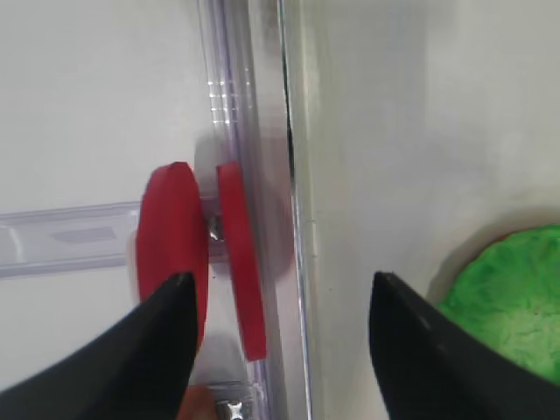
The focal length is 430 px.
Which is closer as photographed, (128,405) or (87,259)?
(128,405)

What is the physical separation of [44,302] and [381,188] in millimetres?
191

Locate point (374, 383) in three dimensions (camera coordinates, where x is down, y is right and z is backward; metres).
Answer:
(0.113, 0.054, -0.253)

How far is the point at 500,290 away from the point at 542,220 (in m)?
0.045

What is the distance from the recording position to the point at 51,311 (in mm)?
237

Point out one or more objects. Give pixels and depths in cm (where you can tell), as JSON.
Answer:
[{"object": "white tray", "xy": [367, 131], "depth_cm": 21.1}, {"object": "clear rack", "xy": [71, 246]}]

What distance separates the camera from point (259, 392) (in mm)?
253

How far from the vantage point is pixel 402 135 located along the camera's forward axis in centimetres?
21.1

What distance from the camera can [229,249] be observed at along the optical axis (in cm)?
14.5

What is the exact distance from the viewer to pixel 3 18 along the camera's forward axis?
0.196m

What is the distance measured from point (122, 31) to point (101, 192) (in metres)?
0.079

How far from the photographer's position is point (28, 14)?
195 millimetres

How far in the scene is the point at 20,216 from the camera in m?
0.221

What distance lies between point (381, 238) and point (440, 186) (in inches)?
1.58

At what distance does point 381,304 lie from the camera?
107 millimetres

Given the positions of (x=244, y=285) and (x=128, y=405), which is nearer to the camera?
(x=128, y=405)

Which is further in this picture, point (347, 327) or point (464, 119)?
point (347, 327)

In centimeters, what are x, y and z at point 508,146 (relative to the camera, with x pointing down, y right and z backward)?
(-2.2, 11.2, -21.2)
